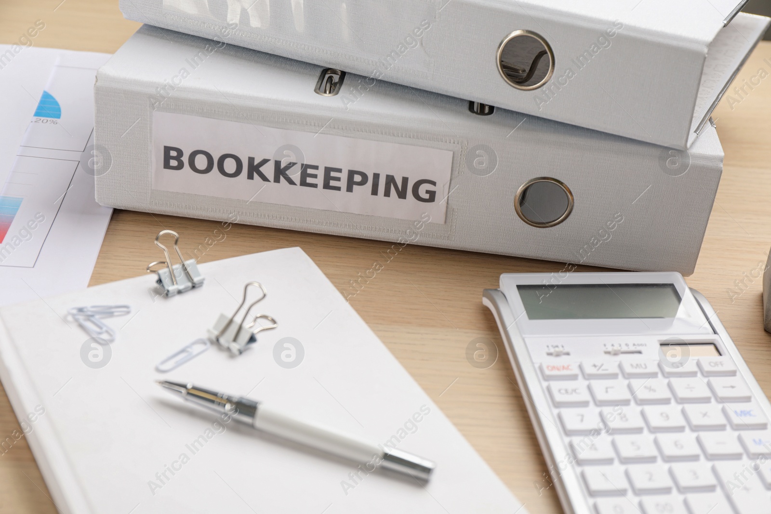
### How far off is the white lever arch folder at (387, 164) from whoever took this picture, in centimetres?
roughly 51 centimetres

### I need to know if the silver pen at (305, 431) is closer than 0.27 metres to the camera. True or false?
false

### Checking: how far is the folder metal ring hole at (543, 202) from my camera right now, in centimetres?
roughly 53 centimetres

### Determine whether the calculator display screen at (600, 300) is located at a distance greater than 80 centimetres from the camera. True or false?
false

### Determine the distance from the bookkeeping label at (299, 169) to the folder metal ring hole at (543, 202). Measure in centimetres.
roughly 13 centimetres

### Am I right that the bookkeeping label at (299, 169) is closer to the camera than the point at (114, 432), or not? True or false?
false

